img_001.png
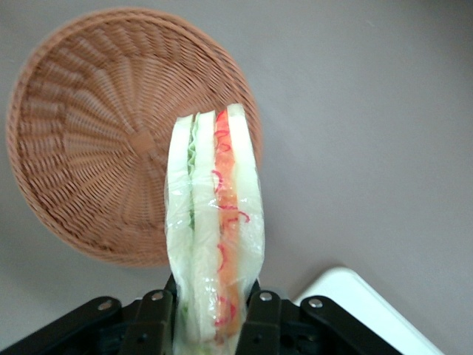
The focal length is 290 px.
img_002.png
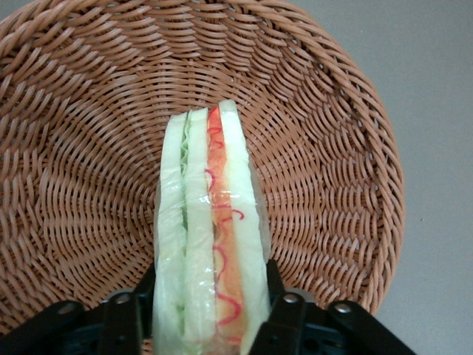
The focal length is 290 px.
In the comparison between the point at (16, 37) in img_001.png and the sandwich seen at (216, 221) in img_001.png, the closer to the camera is the sandwich seen at (216, 221) in img_001.png.
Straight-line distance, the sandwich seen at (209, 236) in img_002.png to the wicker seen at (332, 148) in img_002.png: 12 centimeters.
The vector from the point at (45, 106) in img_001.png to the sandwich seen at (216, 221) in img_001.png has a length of 32 centimeters.
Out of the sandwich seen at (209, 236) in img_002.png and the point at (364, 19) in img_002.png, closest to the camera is the sandwich seen at (209, 236) in img_002.png.
